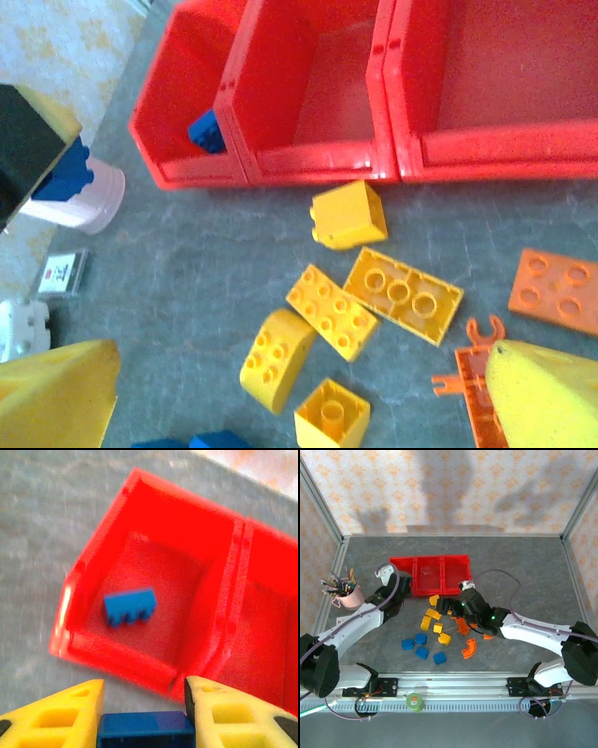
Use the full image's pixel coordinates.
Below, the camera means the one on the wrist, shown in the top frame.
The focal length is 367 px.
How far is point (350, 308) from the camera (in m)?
0.233
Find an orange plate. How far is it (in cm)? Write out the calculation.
Location: (556, 292)
Endpoints: (552, 322), (569, 258)
Size in pixels = √((569 - 552)² + (322 - 258)²) = 66 px
Real size ≈ 3.2 cm
Depth = focal length × real size / size in pixels = 367 × 3.2 / 66 = 17.8 cm
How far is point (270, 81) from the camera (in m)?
0.291
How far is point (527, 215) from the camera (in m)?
0.207
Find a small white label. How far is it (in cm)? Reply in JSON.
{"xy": [61, 271], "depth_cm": 44.1}
